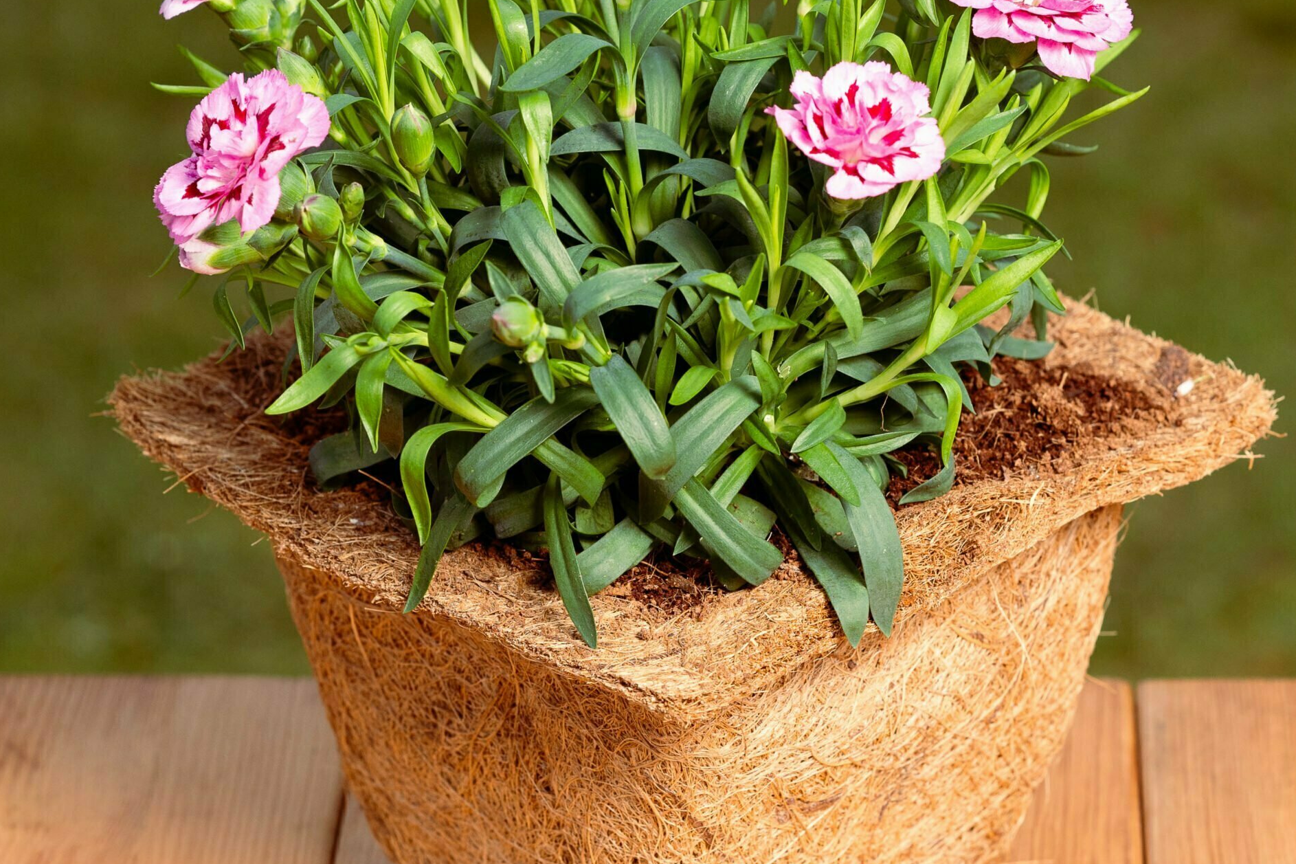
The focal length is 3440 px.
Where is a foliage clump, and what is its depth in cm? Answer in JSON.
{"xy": [651, 192], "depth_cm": 63.3}
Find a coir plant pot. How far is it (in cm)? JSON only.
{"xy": [721, 692], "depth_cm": 60.0}
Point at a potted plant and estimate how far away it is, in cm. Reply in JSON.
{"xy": [677, 381], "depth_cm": 62.2}
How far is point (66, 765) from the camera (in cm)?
74.6
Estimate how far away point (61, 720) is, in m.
0.760
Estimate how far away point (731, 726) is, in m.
0.617
